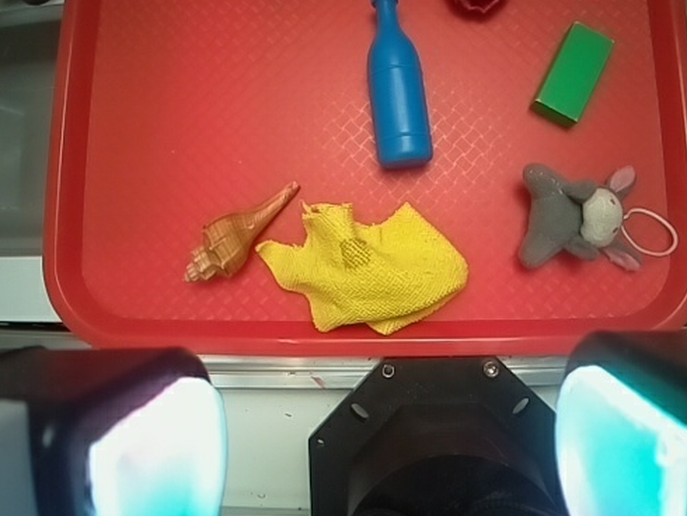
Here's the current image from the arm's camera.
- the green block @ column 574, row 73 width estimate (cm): 3.1
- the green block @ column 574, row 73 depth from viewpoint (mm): 285
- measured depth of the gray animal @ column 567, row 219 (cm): 26.3
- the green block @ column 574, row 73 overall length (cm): 6.5
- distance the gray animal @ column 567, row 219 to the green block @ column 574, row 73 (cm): 9.4
